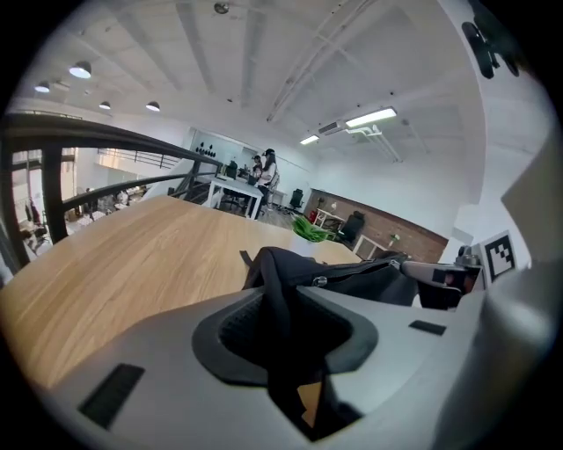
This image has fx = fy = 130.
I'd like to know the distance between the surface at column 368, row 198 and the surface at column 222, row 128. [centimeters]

606.0 cm

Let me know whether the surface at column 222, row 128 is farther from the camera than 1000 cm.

No

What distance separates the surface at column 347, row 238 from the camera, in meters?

3.225 m

